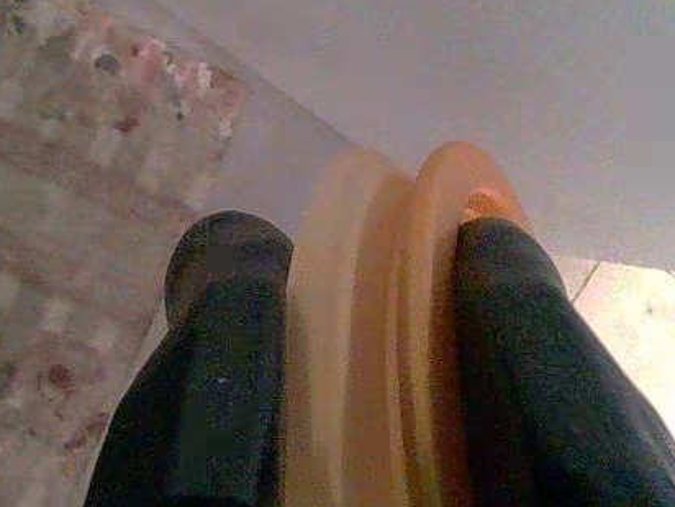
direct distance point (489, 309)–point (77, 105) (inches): 25
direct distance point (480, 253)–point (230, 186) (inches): 23
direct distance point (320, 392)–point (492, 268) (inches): 1
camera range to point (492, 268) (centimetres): 8
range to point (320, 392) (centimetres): 7
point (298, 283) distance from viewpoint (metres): 0.08
